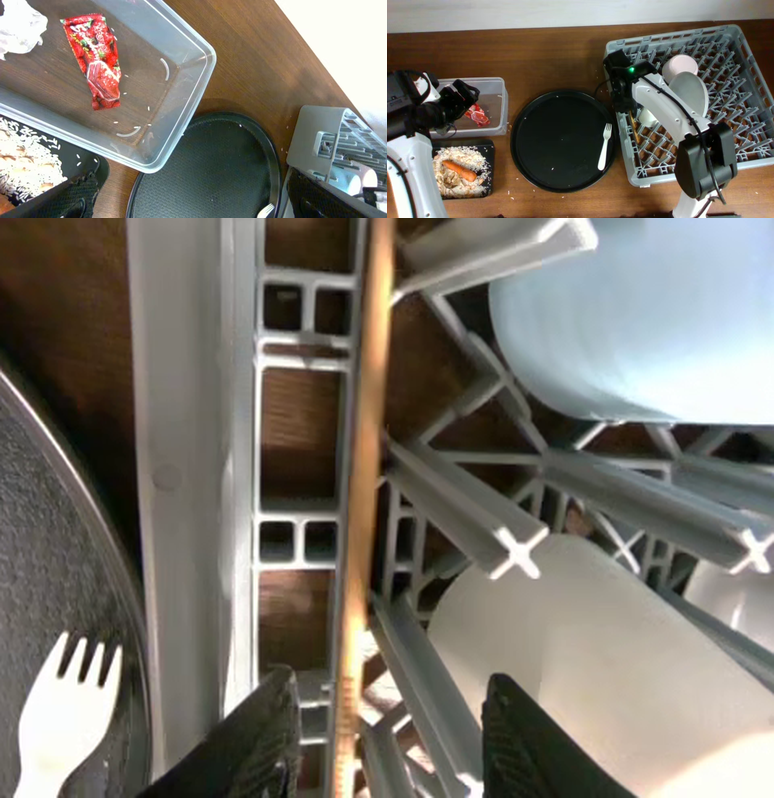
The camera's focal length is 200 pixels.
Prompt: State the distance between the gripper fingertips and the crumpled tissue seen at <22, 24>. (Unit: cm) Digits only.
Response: 28.5

